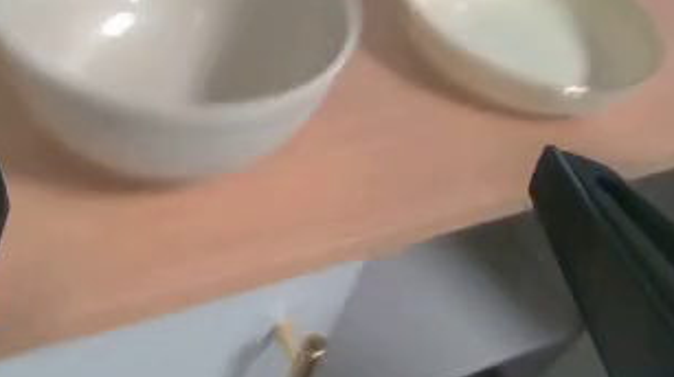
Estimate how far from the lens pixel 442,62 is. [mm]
Pixel 442,62 sits about 351 millimeters away.

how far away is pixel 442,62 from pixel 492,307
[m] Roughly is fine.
~0.42 meters

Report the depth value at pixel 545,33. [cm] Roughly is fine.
Looks like 41 centimeters.

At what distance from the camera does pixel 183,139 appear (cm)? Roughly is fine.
Around 21 centimeters.

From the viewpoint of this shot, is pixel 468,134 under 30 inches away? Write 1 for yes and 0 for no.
1

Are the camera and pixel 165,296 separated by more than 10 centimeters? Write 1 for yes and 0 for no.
1

